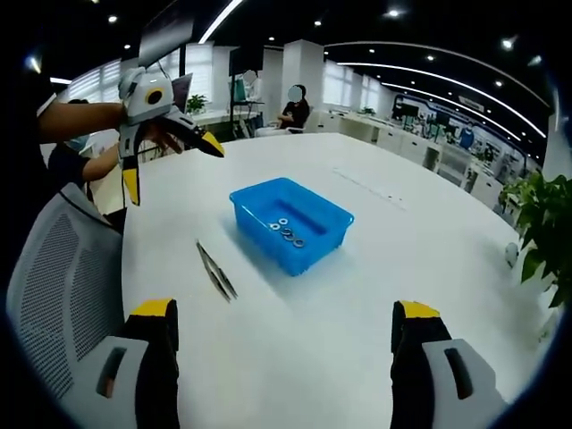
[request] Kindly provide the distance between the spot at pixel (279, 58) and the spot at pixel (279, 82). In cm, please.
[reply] 69.9 centimeters
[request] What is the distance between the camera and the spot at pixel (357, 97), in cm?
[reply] 481.5 centimeters
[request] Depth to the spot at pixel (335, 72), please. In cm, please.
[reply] 405.1 centimeters
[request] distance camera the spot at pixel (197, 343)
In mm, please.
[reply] 151 millimeters
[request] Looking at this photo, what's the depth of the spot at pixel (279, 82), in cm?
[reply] 371.4 centimeters
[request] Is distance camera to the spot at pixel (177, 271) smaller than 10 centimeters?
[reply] No
